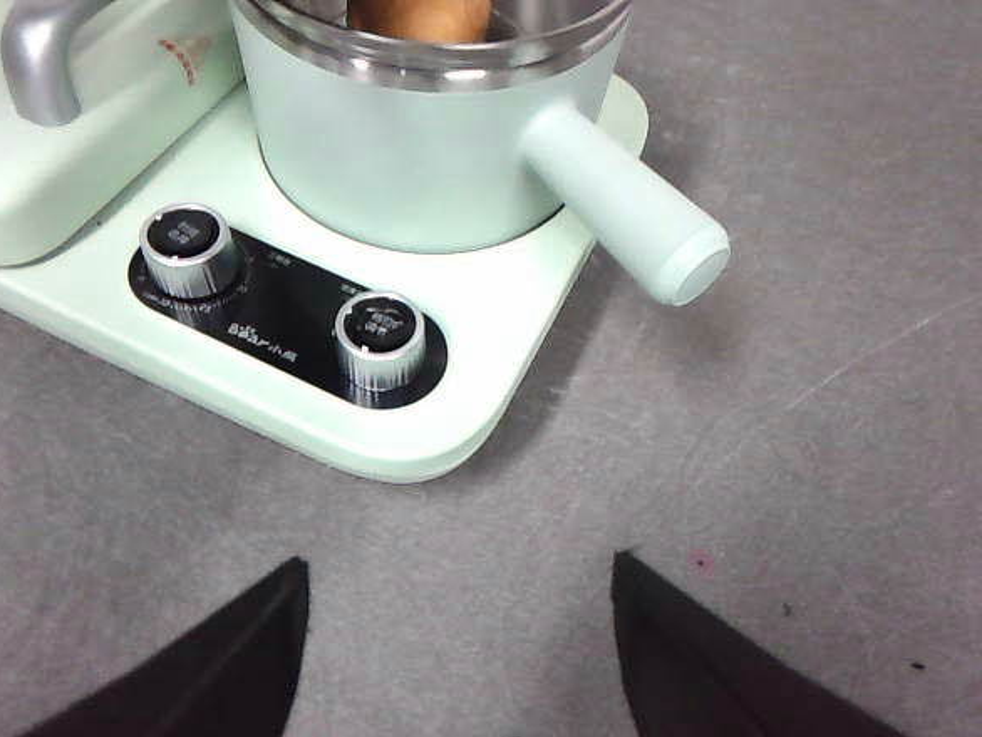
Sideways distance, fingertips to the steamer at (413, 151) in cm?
1.7 cm to the left
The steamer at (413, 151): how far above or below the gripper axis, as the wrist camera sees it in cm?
5.7 cm up
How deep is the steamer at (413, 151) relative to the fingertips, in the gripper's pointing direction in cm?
About 18.3 cm
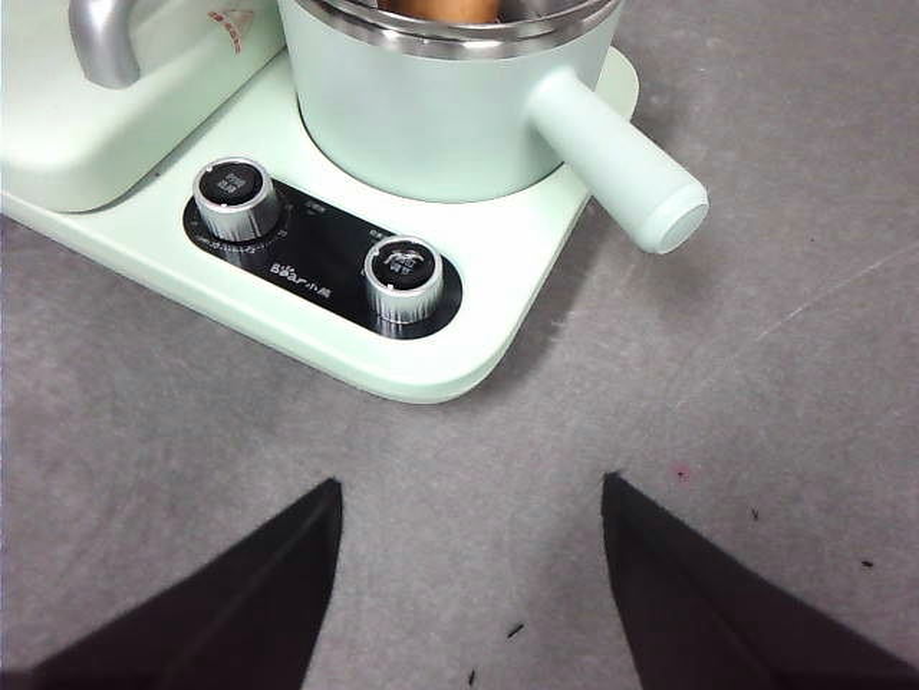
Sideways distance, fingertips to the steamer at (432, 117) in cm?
1.6 cm to the left
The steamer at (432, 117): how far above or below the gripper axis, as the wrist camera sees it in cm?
6.2 cm up
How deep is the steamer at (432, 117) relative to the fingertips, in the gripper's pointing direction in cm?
About 18.0 cm
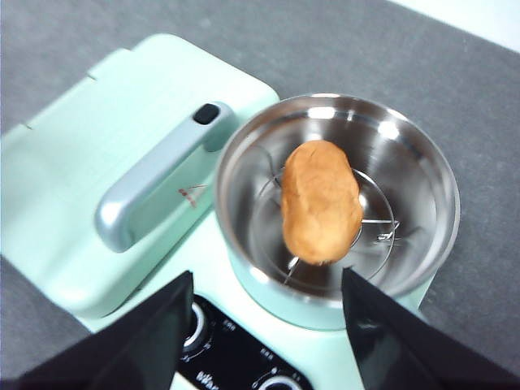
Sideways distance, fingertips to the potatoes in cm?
3.4 cm to the right
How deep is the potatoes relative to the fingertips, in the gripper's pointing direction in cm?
About 11.2 cm
